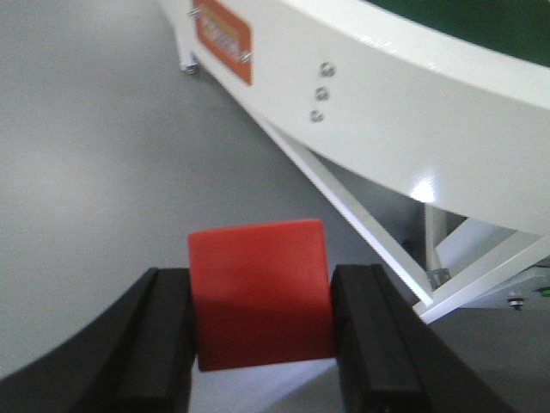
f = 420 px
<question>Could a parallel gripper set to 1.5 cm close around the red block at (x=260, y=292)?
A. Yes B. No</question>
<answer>B. No</answer>
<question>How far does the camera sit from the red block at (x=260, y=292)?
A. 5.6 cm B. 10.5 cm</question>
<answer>B. 10.5 cm</answer>
